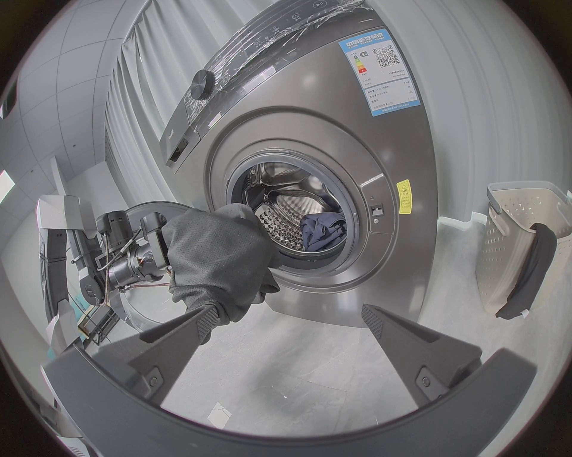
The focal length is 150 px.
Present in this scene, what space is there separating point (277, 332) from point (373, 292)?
1.540 ft

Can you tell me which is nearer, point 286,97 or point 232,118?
point 286,97

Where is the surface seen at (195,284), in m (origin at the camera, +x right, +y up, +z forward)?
(-0.079, -0.050, 0.120)

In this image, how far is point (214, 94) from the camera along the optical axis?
0.21 meters

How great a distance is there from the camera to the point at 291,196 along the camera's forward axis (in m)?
0.65

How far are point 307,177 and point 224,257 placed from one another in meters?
0.47

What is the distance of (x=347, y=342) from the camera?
1.450 ft

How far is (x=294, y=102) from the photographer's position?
0.18 meters

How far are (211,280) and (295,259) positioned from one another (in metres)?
0.36

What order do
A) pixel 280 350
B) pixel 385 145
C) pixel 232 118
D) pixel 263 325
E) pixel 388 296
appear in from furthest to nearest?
1. pixel 263 325
2. pixel 280 350
3. pixel 388 296
4. pixel 232 118
5. pixel 385 145

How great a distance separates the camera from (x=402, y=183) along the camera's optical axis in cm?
18.5

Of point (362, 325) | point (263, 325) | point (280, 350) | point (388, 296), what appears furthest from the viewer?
point (263, 325)

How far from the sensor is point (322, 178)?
0.24m

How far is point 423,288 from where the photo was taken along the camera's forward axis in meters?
0.26

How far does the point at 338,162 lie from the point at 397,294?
330 millimetres

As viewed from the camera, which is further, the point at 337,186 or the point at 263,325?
the point at 263,325

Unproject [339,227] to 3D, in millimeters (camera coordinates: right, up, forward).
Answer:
(174, 1, 491)

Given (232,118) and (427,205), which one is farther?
(232,118)

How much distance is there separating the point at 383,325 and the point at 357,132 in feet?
0.71

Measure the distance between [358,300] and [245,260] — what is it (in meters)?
0.36

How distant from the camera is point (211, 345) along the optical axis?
2.102ft

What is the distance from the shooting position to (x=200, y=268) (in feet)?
0.41

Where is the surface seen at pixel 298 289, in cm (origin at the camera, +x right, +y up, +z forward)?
(3.9, -19.0, 45.6)
